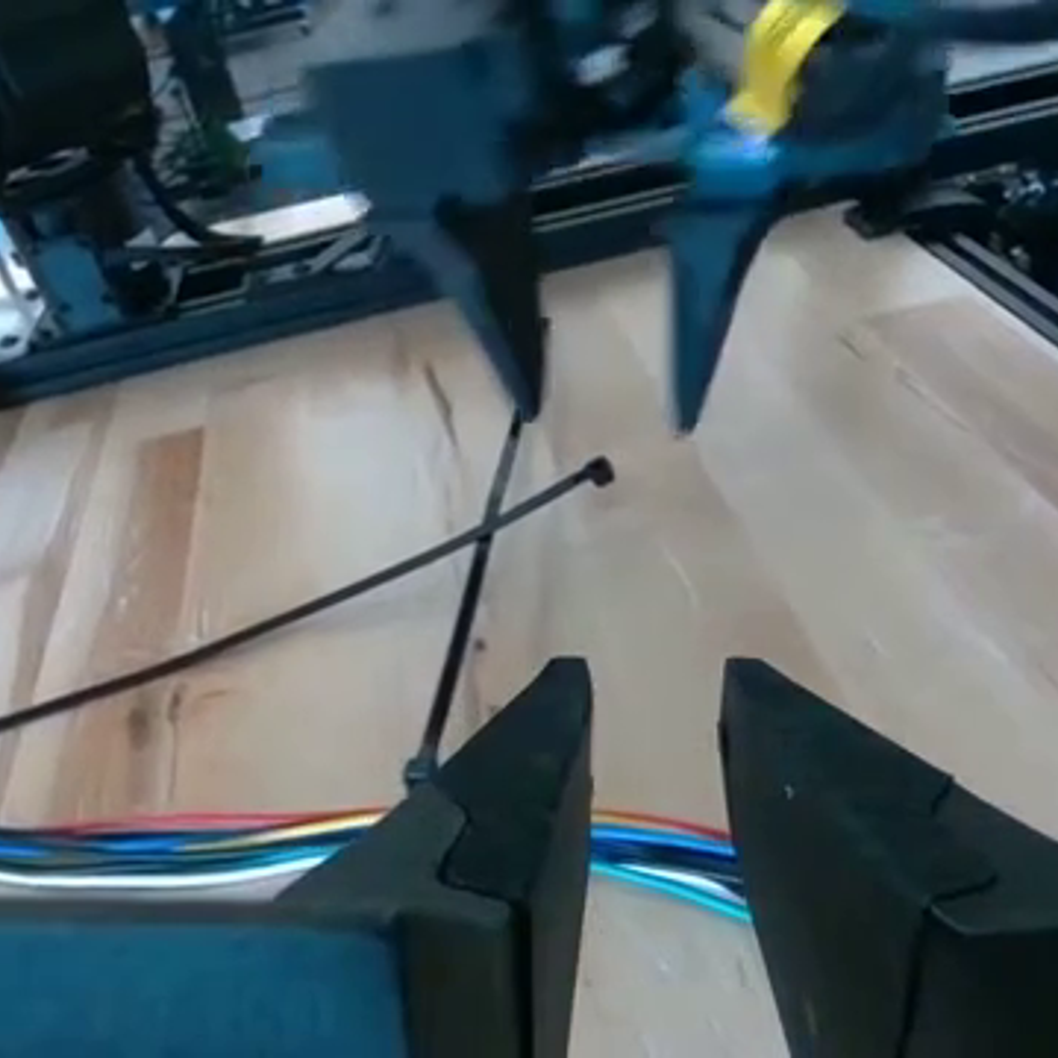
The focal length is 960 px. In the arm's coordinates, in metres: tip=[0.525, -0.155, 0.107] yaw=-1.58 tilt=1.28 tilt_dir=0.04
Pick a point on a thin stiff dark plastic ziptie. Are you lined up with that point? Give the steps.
Thin stiff dark plastic ziptie: at (598, 474)
Spot straight below the gripper: below the image
Gap right in the image ≈ -0.014 m
Gap up in the image ≈ 0.197 m
Image right, in the arm's axes = (cos(yaw), sin(yaw)) = (cos(-1.58), sin(-1.58)) = (-0.009, -1.000)
Image up, in the arm's axes = (-sin(yaw), cos(yaw)) = (1.000, -0.009)
Move = gap right × image right + gap up × image up = -0.014 × (-0.009, -1.000) + 0.197 × (1.000, -0.009) = (0.197, 0.012) m
Goal = tip + move = (0.525, -0.155) + (0.197, 0.012) = (0.722, -0.143) m
Distance to move = √(0.197² + 0.012²) = 0.197 m
Lined up (within 0.02 m)? 0.197 ≥ 0.02, so no
